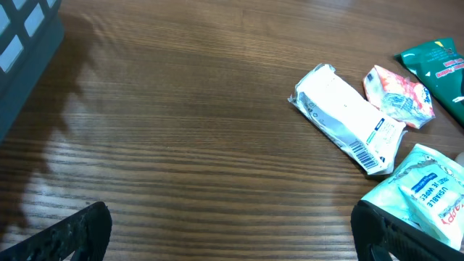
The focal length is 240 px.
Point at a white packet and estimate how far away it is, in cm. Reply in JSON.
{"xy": [363, 130], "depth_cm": 23.6}
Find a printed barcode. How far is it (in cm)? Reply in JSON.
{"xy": [366, 159], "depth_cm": 23.1}
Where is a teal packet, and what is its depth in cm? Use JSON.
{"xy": [432, 60], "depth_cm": 33.8}
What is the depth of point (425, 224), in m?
0.18
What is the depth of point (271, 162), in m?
0.23
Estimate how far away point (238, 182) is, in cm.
20.9
